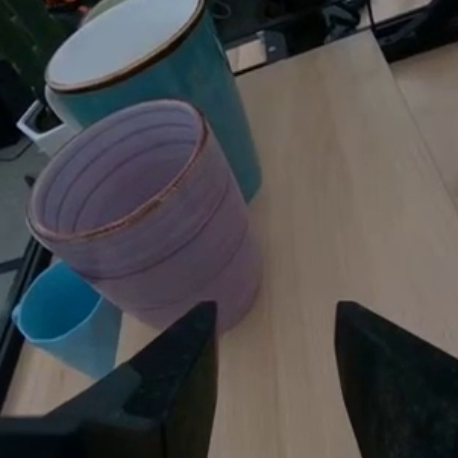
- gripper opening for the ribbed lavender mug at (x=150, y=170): 7.5 centimetres
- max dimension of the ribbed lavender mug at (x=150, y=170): 11.2 centimetres
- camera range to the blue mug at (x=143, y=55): 22.6 centimetres
